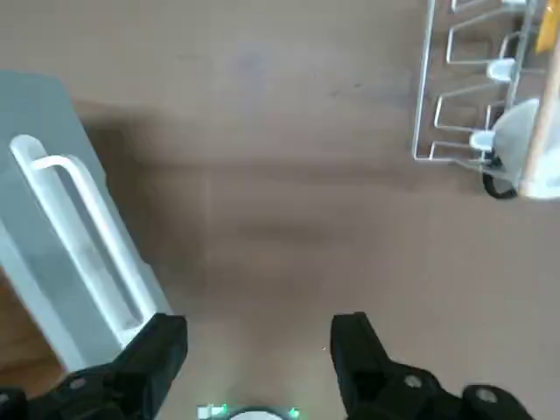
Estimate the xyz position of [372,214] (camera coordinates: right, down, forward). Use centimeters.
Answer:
(14.3, 0.2, 54.2)

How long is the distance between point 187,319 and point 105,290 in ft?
1.109

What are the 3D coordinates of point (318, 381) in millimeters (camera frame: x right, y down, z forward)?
(68, 323, 647)

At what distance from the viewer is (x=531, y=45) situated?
1.500ft

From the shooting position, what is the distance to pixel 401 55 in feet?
1.540

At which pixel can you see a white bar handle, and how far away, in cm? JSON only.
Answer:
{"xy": [82, 227], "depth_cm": 28.3}

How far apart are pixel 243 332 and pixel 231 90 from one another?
412 millimetres

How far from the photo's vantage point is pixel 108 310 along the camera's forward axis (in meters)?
0.290

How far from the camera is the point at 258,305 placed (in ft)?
1.952

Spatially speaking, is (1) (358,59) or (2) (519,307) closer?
(1) (358,59)

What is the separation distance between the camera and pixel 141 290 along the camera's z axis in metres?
0.293

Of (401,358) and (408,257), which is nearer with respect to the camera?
(408,257)

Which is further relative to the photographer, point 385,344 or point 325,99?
point 385,344

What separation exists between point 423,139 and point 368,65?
13.6 cm

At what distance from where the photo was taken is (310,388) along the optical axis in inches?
25.64

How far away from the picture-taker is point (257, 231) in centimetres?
55.2

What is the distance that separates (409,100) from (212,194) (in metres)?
0.327

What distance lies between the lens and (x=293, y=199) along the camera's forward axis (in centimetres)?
53.4
